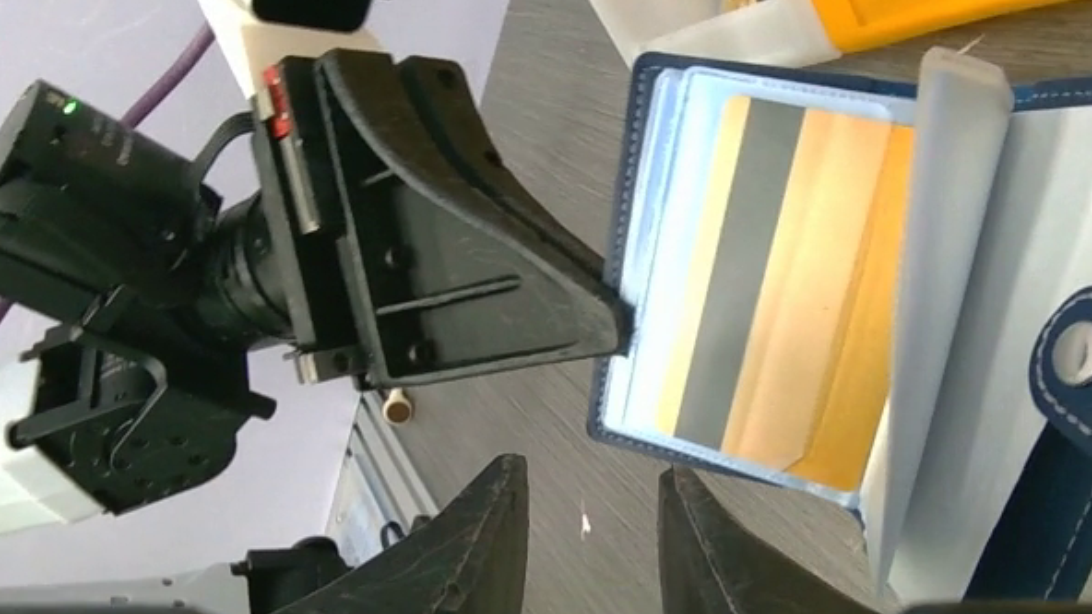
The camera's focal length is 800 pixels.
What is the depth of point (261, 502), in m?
0.791
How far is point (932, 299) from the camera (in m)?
0.138
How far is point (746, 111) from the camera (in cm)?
18.1
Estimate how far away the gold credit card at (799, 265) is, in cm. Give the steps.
True size ≈ 8.2 cm
Opposite edges: (759, 463), (831, 112)
Size in the image = √((831 − 759)² + (463 − 112)²) = 358 px
Distance from the camera = focal length × true size ÷ size in the image = 800 × 8.2 ÷ 358 = 18.3 cm
